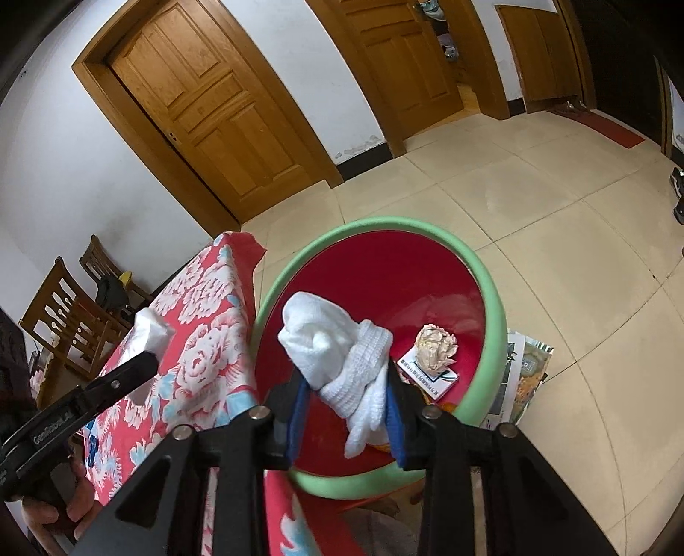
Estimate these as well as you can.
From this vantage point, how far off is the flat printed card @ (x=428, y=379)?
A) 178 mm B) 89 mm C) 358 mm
C) 358 mm
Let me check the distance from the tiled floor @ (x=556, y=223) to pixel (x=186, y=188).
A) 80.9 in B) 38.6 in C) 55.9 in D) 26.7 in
A) 80.9 in
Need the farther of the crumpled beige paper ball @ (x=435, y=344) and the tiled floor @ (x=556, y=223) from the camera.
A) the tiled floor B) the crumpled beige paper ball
A) the tiled floor
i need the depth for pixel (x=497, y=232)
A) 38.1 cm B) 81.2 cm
B) 81.2 cm
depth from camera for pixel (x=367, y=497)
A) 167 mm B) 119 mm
B) 119 mm
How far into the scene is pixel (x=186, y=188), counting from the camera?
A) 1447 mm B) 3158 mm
A) 1447 mm
